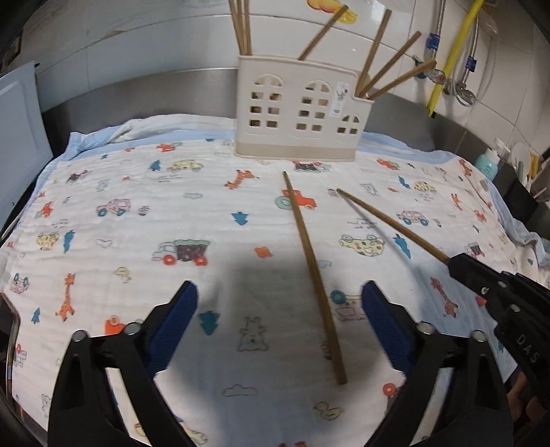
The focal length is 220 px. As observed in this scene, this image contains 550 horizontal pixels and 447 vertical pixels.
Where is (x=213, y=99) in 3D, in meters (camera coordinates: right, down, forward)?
(-0.111, -0.218, 0.328)

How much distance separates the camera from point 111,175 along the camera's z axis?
24.2 centimetres

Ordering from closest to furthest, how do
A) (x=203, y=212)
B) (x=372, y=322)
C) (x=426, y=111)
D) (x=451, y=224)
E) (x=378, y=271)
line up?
(x=372, y=322) < (x=378, y=271) < (x=203, y=212) < (x=451, y=224) < (x=426, y=111)

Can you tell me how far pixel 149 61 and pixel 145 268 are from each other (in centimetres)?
37.0

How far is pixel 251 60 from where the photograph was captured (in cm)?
19.4

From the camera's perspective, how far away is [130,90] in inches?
10.79

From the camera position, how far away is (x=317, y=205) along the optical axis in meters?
0.24

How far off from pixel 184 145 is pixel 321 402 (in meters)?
0.36

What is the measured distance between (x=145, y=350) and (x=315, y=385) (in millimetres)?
112

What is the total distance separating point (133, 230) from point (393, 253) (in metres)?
0.27

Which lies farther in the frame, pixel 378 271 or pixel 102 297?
pixel 378 271

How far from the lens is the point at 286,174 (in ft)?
0.88

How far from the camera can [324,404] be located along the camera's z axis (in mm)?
104

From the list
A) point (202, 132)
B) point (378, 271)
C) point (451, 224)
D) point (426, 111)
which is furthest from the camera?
point (426, 111)

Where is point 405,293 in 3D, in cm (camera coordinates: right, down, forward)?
(12.2, 6.6, 16.9)

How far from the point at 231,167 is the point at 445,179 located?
1.414 feet

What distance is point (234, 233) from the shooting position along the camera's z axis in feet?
0.65

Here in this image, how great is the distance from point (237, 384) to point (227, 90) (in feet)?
1.31

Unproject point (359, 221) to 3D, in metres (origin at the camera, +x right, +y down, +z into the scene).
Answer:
(0.093, -0.003, 0.228)

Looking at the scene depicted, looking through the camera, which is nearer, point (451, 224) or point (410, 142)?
point (451, 224)

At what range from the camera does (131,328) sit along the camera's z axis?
6.5 cm

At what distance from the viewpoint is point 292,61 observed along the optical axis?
0.645 ft

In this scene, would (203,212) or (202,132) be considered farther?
(202,132)
